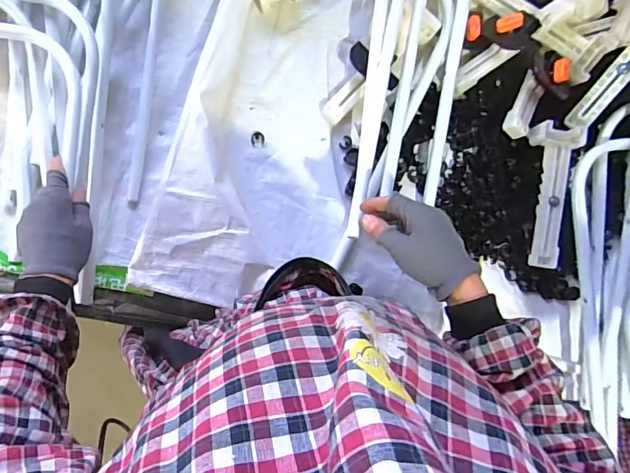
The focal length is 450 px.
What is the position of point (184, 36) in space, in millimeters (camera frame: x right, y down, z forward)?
(-190, -286, 642)

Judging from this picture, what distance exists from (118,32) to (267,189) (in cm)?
29.3

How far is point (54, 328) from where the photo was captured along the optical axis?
0.409 meters

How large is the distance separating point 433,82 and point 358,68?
0.113 m

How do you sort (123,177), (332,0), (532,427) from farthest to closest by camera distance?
(332,0)
(123,177)
(532,427)

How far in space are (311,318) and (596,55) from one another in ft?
2.054

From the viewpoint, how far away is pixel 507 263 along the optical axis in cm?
69.7

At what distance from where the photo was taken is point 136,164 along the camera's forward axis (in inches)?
23.42

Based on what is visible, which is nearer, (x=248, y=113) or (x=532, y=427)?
(x=532, y=427)

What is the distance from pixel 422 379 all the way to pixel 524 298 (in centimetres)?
50.9

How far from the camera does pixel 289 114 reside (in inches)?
26.07

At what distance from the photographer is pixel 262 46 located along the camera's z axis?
0.657 m

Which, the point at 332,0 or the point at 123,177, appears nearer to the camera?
the point at 123,177

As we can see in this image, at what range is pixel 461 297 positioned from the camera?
44.7 cm

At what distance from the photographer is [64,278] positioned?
0.445 metres

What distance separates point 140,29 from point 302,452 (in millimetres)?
614

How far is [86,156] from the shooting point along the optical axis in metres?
0.533

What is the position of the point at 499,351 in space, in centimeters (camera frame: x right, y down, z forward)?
(16.0, 10.2, 41.8)

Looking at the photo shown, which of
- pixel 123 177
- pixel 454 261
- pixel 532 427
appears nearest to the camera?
pixel 532 427

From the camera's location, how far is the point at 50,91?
0.538 metres

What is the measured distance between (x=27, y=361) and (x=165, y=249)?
0.747 feet

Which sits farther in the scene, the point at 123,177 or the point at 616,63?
the point at 616,63

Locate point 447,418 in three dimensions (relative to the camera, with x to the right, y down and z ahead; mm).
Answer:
(67, 94, 238)
